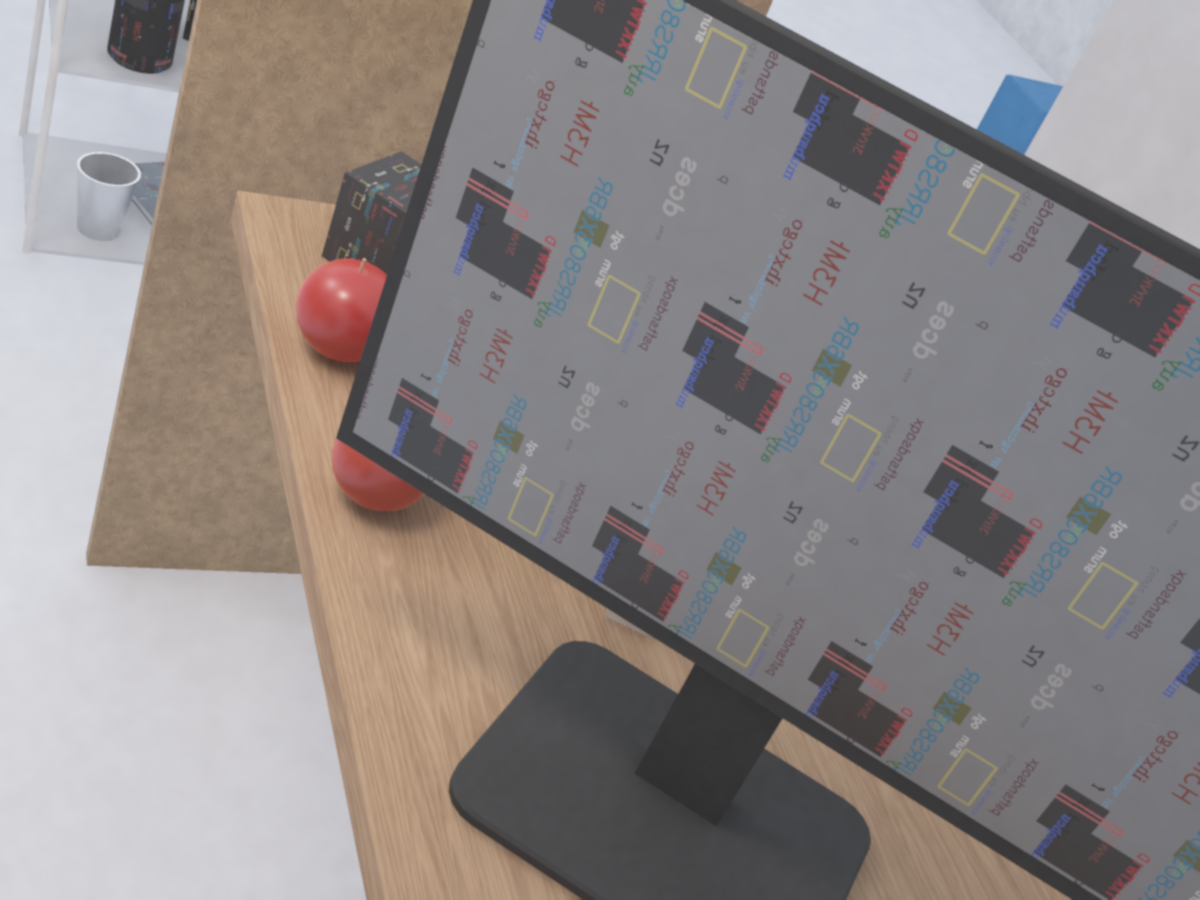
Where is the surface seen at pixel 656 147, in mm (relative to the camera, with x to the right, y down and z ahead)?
(26, -137, 710)

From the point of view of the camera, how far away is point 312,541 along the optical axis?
3.184ft

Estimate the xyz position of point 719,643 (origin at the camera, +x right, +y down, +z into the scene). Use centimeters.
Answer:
(6.2, 10.1, 81.8)

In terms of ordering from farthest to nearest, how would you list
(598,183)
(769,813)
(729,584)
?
(769,813) > (729,584) > (598,183)

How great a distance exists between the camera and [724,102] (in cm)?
68.7

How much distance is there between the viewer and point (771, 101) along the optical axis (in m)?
0.677

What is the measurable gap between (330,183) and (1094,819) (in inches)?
41.20

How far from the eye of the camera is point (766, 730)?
843 mm

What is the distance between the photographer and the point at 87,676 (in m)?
1.693

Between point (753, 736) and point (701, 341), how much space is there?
234mm

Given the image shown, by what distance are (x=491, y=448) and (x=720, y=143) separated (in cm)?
21.9

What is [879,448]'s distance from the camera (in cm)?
72.8

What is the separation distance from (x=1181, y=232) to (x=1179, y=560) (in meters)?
0.674

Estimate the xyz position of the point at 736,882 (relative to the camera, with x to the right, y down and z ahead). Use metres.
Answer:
(0.075, 0.238, 0.863)

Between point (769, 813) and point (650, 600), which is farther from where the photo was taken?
point (769, 813)

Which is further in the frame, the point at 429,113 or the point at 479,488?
the point at 429,113

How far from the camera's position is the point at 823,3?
4236 millimetres

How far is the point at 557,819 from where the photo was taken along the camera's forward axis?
0.854 meters

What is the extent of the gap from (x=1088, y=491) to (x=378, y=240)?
642 millimetres

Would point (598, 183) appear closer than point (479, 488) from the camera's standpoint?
Yes

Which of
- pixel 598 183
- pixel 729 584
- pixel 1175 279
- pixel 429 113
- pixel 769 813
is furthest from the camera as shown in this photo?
pixel 429 113

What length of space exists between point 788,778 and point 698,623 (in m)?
0.171

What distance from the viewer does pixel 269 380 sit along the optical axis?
3.612 feet
